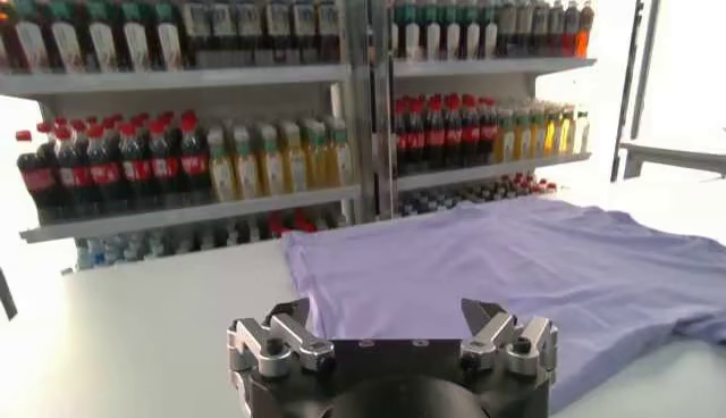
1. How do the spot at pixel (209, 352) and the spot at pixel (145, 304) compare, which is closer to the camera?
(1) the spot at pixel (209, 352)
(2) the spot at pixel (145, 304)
1
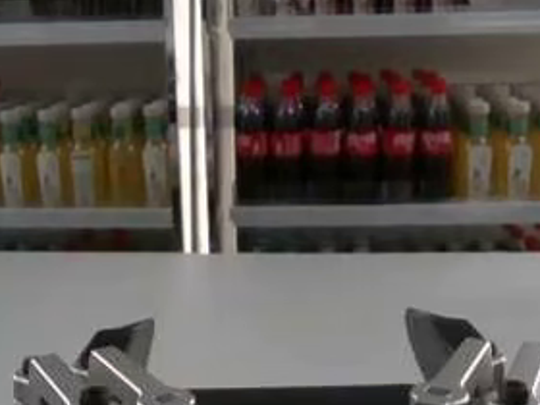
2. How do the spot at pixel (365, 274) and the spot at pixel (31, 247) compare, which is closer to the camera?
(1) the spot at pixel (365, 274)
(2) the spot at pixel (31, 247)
1
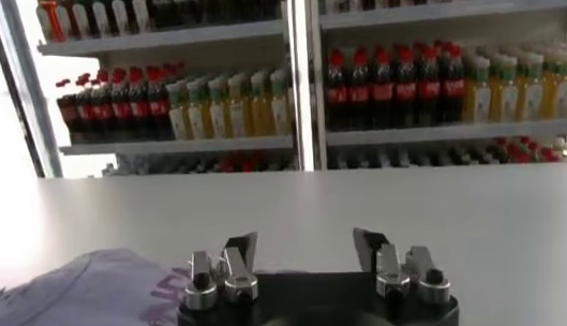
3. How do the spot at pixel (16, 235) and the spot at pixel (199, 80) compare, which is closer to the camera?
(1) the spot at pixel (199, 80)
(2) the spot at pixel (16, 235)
2
